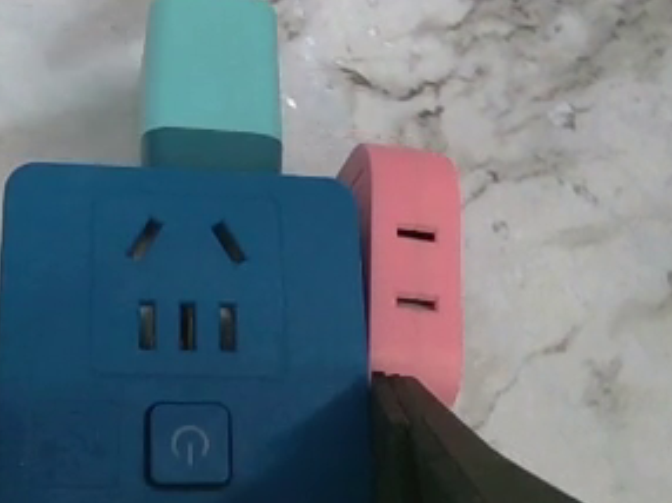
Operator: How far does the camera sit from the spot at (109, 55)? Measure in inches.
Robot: ~8.5 inches.
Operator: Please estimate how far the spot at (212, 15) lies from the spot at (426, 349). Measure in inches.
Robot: ~3.1 inches.
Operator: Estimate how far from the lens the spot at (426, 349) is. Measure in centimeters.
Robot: ~15.5 centimeters.
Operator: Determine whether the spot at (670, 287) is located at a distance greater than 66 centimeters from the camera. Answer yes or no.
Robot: No.
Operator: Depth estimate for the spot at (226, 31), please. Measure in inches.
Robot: ~7.1 inches.
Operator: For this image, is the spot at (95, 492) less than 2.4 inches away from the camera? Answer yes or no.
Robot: No.
